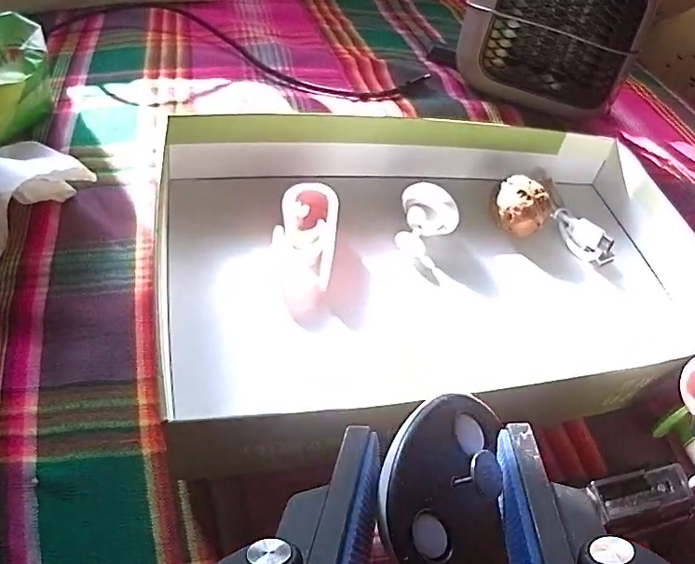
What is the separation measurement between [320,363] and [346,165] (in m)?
0.107

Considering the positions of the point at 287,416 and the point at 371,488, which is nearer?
the point at 371,488

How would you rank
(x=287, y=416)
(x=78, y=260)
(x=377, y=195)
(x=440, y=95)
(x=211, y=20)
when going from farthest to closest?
(x=211, y=20) → (x=440, y=95) → (x=377, y=195) → (x=78, y=260) → (x=287, y=416)

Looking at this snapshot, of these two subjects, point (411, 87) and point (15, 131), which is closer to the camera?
point (15, 131)

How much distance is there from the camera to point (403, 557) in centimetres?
9.7

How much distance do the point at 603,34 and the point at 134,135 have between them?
28.4cm

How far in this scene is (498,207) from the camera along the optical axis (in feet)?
0.858

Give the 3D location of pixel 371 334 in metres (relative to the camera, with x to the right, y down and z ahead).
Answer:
(0.009, 0.020, 0.213)

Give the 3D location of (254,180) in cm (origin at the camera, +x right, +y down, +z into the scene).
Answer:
(-4.3, -4.6, 25.9)

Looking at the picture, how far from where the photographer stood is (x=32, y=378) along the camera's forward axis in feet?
0.580

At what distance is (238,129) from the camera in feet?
0.790

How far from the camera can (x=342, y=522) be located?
0.086 metres

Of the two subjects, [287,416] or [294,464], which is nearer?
[287,416]

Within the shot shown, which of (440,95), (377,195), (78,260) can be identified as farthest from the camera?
(440,95)

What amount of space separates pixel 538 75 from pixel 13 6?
1.289 feet

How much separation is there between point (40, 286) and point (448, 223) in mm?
172

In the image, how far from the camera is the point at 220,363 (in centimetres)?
19.3

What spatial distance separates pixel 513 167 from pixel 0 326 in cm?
25.5

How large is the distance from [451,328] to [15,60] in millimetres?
249

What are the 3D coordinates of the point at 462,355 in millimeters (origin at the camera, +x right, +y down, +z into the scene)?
(43, 28, 213)

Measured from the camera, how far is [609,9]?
304 mm

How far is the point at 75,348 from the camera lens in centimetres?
18.8

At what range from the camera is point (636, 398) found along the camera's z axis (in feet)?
0.664
